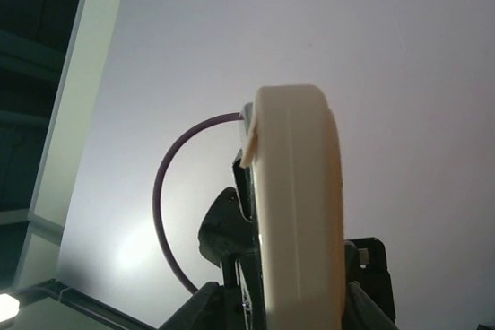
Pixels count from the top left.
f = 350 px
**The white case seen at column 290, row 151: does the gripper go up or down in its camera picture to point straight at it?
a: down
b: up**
b

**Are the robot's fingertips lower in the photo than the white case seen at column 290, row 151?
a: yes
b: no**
a

